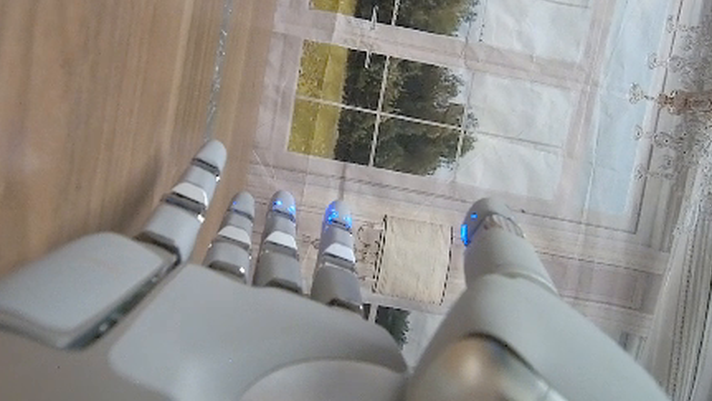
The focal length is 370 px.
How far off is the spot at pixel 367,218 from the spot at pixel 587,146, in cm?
35.3 cm
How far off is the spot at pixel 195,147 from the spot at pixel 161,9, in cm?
10.0 cm
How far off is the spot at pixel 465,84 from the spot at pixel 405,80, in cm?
9.0 cm
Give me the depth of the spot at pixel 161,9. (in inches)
6.3 in
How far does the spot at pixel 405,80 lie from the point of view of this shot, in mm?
553 mm
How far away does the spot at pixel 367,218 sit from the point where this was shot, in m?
0.556 m
